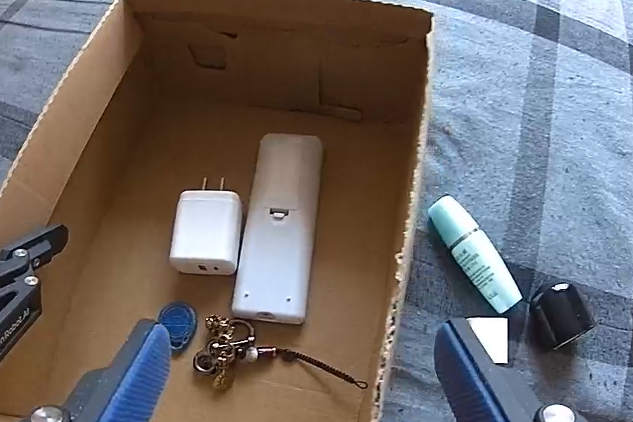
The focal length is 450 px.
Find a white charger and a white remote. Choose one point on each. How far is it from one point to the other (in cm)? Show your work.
White charger: at (204, 242), depth ≈ 28.1 cm
White remote: at (282, 205), depth ≈ 29.7 cm
Offset across the image ≈ 5.4 cm
Depth offset = 29.7 - 28.1 = 1.6 cm
Total distance = √(offset across the image² + depth offset²) = √(5.4² + 1.6²) = 5.6 cm
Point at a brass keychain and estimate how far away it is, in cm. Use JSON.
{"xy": [217, 362], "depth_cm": 26.3}
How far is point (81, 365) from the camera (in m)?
0.272
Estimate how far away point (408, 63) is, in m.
0.285
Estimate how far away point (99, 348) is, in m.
0.278
